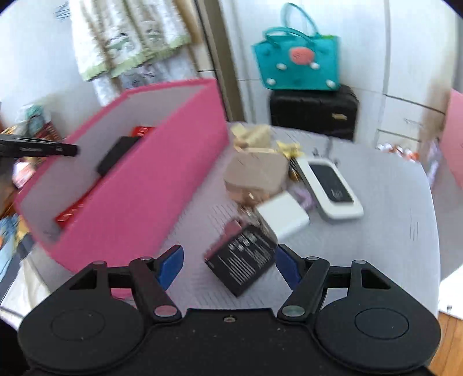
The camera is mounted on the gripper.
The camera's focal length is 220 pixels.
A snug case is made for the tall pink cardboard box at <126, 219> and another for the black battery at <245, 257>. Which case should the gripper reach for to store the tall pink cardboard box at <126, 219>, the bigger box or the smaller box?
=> The bigger box.
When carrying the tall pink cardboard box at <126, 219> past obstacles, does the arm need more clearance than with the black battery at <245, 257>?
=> Yes.
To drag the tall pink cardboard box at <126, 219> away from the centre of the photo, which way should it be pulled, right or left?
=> Left.
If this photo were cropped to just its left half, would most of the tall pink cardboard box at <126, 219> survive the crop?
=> Yes.
